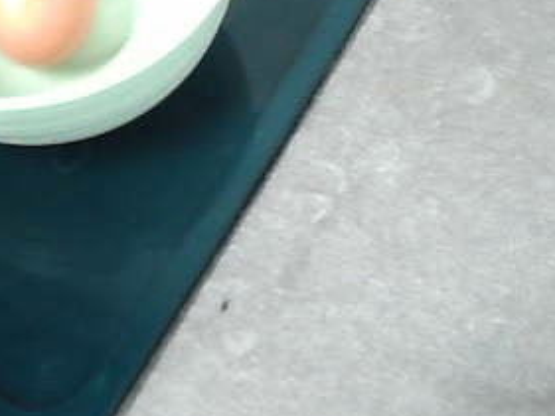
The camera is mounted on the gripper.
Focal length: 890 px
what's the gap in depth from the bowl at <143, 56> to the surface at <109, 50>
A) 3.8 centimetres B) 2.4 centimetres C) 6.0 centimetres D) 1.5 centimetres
C
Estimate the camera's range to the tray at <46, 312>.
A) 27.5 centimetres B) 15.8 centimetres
A
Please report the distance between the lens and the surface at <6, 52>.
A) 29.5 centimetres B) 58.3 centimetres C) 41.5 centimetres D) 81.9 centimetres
A
